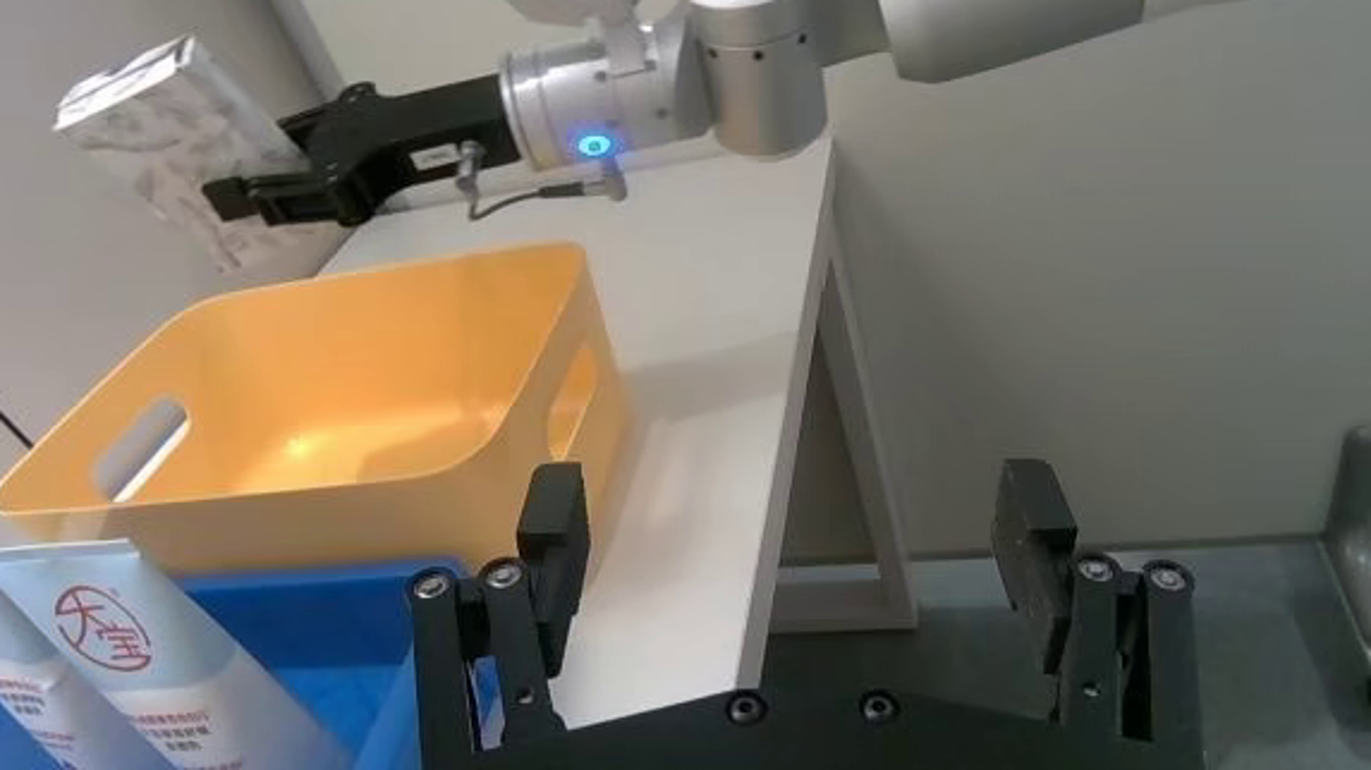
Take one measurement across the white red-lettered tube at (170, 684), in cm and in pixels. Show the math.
Physical size ≈ 5.4 cm
Edge pixels: (133, 722), (226, 629)
Size in pixels = √((226 - 133)² + (722 - 629)²) = 132 px
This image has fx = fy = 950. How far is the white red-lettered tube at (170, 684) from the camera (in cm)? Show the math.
Depth = focal length × physical size / size in pixels = 950 × 5.4 / 132 = 38.9 cm
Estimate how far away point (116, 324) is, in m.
0.756
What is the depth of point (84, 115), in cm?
41.1
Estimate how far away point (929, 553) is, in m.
1.248
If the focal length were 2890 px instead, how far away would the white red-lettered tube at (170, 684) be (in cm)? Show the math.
Depth = focal length × physical size / size in pixels = 2890 × 5.4 / 132 = 118.2 cm
